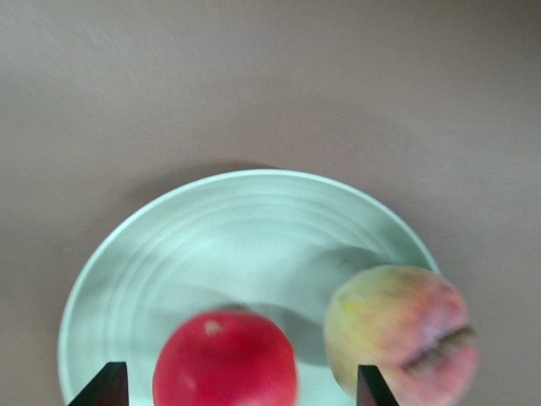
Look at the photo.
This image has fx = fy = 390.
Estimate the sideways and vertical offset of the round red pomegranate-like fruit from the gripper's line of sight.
Left: 0.8 centimetres; down: 0.7 centimetres.
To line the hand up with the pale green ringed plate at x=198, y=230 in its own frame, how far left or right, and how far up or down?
Left: 2.9 centimetres; up: 5.3 centimetres.
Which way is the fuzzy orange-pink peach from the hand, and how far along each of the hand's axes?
Right: 7.3 centimetres; up: 0.8 centimetres; forward: 2.0 centimetres.
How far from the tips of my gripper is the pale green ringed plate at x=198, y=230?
8.8 centimetres.
